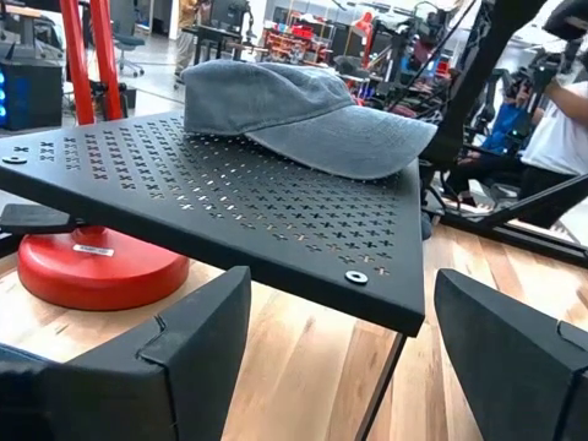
Query: How far apart, point to point, are the surface at (3, 87) and the surface at (195, 320)?
Result: 318.0 centimeters.
Query: Judging by depth only, is the surface at (3, 87) nearer to the viewer than the surface at (374, 308)? True or false?
Result: False.
Query: Please compare the surface at (222, 255) and the surface at (168, 357) and say which is nearer to the camera.
Result: The surface at (168, 357).
Query: the depth at the surface at (511, 306)?
Result: 7.8 centimeters.
Query: Which lies at a shorter distance from the camera: the surface at (564, 255) or the surface at (195, 320)?
Result: The surface at (195, 320).
Query: Can you measure the surface at (511, 306) to the surface at (168, 357)?
Result: 6.6 centimeters.
